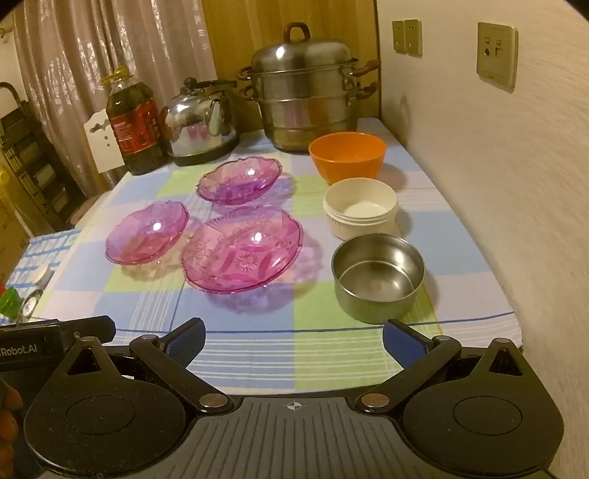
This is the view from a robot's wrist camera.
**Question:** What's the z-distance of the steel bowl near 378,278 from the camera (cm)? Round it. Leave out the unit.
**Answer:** 34

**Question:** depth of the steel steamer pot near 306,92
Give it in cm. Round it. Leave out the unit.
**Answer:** 54

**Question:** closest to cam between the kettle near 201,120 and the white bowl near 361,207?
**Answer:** white bowl

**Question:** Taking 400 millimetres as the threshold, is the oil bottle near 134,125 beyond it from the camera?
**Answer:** yes

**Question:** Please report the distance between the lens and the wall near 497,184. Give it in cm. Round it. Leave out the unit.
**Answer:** 29

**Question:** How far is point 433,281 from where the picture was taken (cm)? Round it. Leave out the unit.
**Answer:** 33

